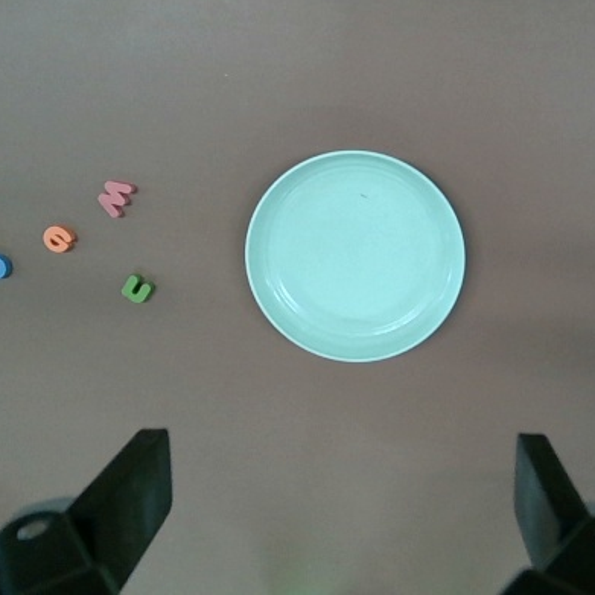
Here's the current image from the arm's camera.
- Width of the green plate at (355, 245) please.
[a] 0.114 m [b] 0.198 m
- b
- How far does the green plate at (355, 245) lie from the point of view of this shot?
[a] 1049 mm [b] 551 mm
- b
